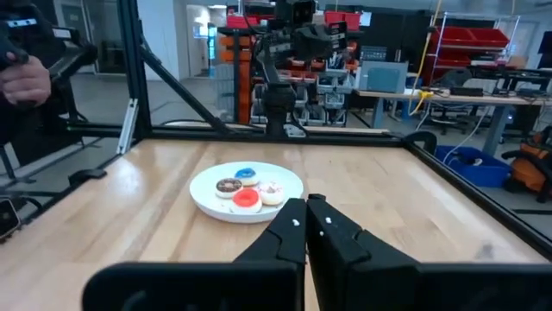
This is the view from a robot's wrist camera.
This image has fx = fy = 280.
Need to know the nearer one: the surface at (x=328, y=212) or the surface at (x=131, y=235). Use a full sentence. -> Between the surface at (x=131, y=235) and the surface at (x=328, y=212), the nearer to the camera turns out to be the surface at (x=328, y=212).
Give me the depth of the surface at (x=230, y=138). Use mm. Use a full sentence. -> Looking through the camera, the surface at (x=230, y=138) is about 787 millimeters away.
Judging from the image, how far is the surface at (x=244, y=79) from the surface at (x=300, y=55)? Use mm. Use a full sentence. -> Measured point to point, the surface at (x=244, y=79) and the surface at (x=300, y=55) are 2576 millimeters apart.
